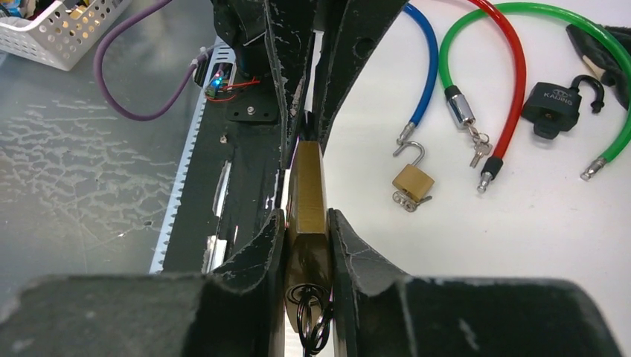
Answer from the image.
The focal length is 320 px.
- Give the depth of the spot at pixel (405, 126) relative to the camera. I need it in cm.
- Approx. 40.9 cm
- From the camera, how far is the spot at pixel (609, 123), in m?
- Approx. 0.391 m
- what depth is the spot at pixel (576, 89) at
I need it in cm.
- Approx. 40.1 cm
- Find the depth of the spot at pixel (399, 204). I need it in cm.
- Approx. 36.3 cm
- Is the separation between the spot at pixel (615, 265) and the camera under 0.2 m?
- No
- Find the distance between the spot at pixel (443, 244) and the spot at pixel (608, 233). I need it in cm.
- Approx. 17.1 cm
